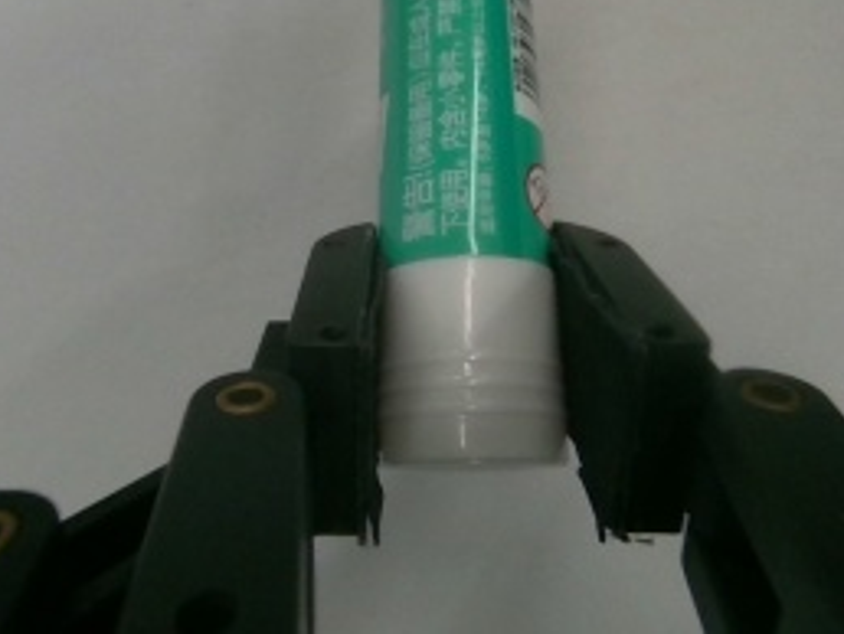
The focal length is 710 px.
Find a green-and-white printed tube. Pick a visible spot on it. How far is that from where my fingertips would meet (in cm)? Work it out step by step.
Where the fingertips would meet: pixel (450, 289), depth ≈ 11.4 cm
Green-and-white printed tube: pixel (469, 364), depth ≈ 7.9 cm
Ahead = object depth - fingertip depth = 7.9 - 11.4 = -3.5 cm
Right of the fingertips ≈ -0.1 cm
Down from the fingertips ≈ 0.6 cm
Total distance = √(ahead² + right² + down²) = √((-3.5)² + (-0.1)² + 0.6²) = 3.6 cm
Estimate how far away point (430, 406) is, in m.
0.079
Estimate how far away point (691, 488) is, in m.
0.071
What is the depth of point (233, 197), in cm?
16.0
